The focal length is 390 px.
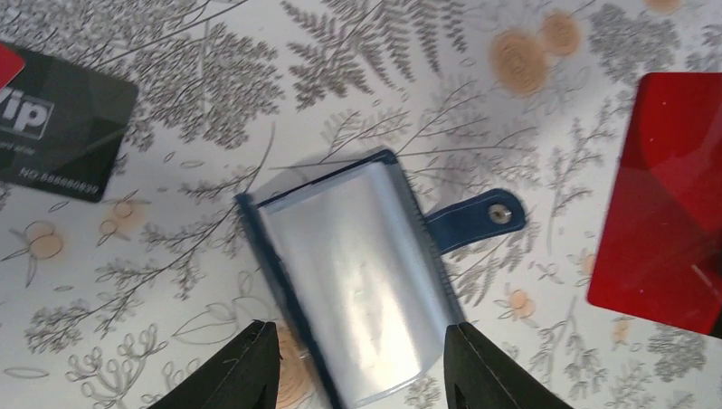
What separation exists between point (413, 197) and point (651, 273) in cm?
10.2

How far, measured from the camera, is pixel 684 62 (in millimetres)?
281

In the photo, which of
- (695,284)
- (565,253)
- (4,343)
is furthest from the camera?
(565,253)

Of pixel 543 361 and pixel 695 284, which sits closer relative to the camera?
pixel 695 284

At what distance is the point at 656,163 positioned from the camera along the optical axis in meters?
0.115

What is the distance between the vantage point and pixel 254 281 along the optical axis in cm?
17.5

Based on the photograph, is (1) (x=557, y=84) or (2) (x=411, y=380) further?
(1) (x=557, y=84)

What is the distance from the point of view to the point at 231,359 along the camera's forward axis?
2.83 inches

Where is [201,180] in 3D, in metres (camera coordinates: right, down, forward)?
(-0.071, -0.011, 0.171)

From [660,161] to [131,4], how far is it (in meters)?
0.209

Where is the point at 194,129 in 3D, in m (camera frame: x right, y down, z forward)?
(-0.074, -0.033, 0.172)

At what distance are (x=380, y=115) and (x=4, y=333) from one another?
0.595 feet

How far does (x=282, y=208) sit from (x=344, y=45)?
0.293 ft

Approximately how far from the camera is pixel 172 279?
0.539 ft

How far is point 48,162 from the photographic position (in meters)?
0.153

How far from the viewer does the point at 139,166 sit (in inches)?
6.45

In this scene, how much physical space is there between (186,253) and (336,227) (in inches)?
2.60

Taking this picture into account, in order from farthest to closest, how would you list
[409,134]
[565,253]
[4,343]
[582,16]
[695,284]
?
1. [582,16]
2. [565,253]
3. [409,134]
4. [4,343]
5. [695,284]

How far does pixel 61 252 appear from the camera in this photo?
15.2 cm

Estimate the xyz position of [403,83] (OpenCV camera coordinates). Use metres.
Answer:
(0.022, -0.064, 0.207)

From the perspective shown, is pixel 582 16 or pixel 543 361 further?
pixel 582 16

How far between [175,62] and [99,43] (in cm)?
3.0

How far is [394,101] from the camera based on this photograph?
0.671 feet
